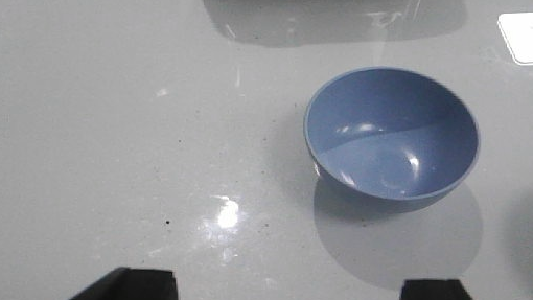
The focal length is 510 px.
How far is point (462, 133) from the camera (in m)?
0.404
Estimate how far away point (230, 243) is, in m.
0.394
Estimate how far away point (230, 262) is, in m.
0.385
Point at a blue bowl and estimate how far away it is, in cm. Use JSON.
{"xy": [389, 133], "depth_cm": 45.1}
